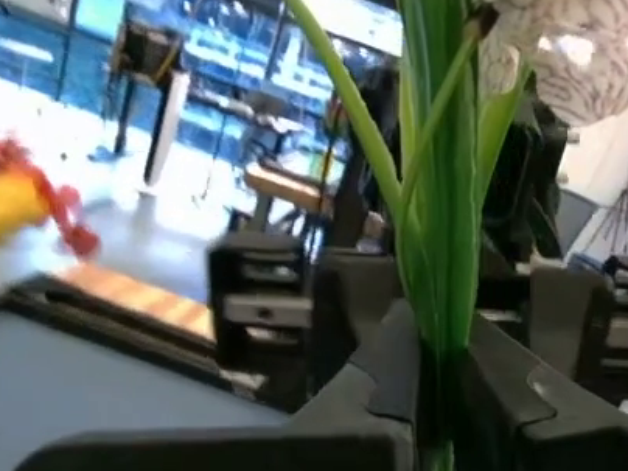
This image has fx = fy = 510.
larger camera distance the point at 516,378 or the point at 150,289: The point at 150,289
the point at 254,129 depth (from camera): 431.3 cm
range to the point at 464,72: 7.6 cm
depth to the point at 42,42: 461.7 cm
